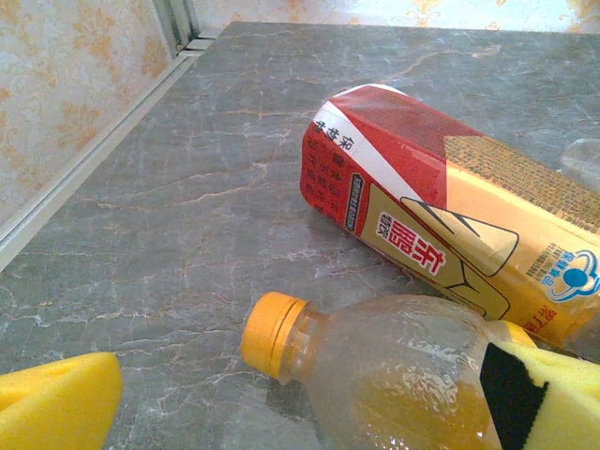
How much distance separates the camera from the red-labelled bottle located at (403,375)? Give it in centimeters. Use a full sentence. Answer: In this image, the depth of the red-labelled bottle located at (403,375) is roughly 10.8 centimetres.
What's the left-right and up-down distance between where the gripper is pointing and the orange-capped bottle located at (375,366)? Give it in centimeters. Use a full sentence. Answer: In the plane normal to the approach direction, the tool must move to align with the orange-capped bottle located at (375,366) by 2.3 centimetres right and 1.6 centimetres down.
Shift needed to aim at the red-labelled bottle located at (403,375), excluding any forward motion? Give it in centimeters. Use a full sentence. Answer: The end effector points straight at the red-labelled bottle located at (403,375) after shifting 3.1 centimetres right and 1.5 centimetres down.
